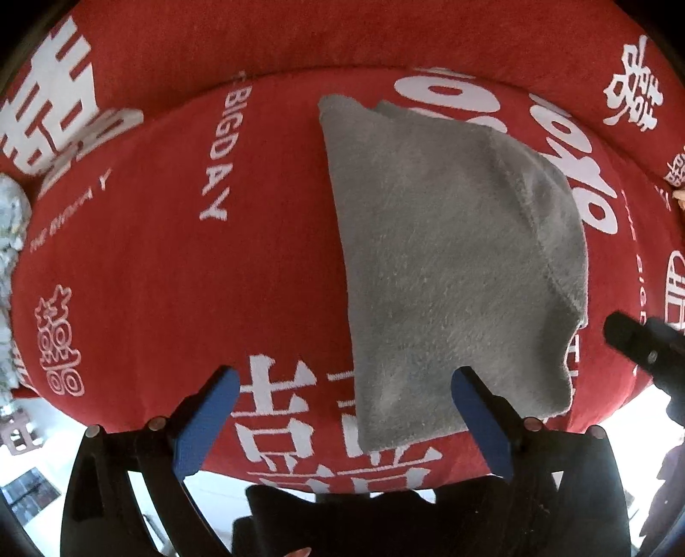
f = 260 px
Operator: Checking: how far is the point at (353, 321) from my camera right now?
Options: 9.5 cm | 15.7 cm | 26.0 cm | 5.7 cm
Robot: 15.7 cm
Operator: From the camera's viewpoint, is the point at (529, 393) closer in than the point at (235, 265)?
Options: No | Yes
Robot: Yes
Operator: If I'm looking through this camera, how far away is the point at (456, 226)?
Options: 87.4 cm | 27.2 cm | 48.7 cm | 15.2 cm
Robot: 15.2 cm
Operator: the depth at the point at (207, 334)?
Options: 29.9 cm | 13.7 cm | 20.2 cm
Robot: 20.2 cm
Operator: From where this photo was taken, how far away is the point at (382, 288)?
Options: 7.5 cm | 3.7 cm | 15.1 cm
Robot: 15.1 cm
Operator: How far away does the point at (260, 356) sit from the point where this was shot?
Options: 5.2 cm | 10.2 cm | 19.8 cm | 2.7 cm
Robot: 19.8 cm
Operator: If you stretched a string from the point at (456, 226) straight to the point at (207, 334), how long would it be?
Options: 12.4 cm | 20.8 cm
Robot: 20.8 cm
Operator: Let me check the distance from the point at (529, 393) to the point at (382, 288).
Options: 25.4 cm | 13.5 cm | 47.8 cm | 90.0 cm
Robot: 13.5 cm
